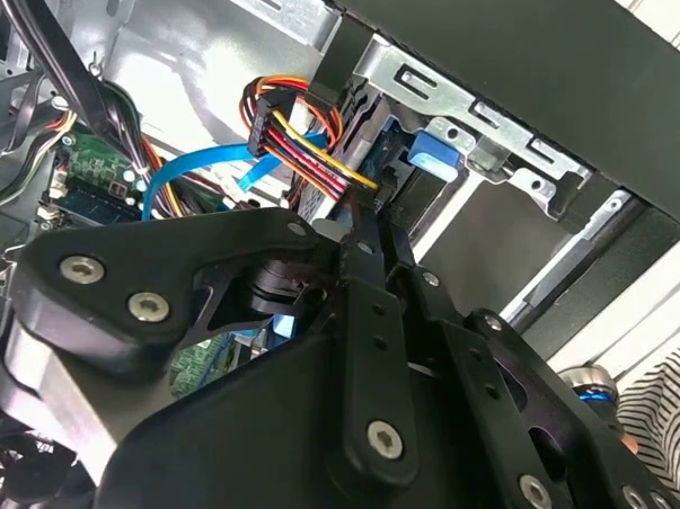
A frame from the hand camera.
In camera coordinates, point (291, 14) has a depth of 11.6 centimetres.
In terms of distance to the camera, between point (238, 409) and point (635, 230) the larger belongs to point (635, 230).
The distance from the camera to point (354, 240) is 11.9 centimetres.
Point (612, 480) is at a depth of 8.0 centimetres.
Between point (504, 19) and point (179, 91), the lens is nearest to point (504, 19).
The real-world distance between point (635, 230) and point (238, 409) is approximately 14.0 centimetres.
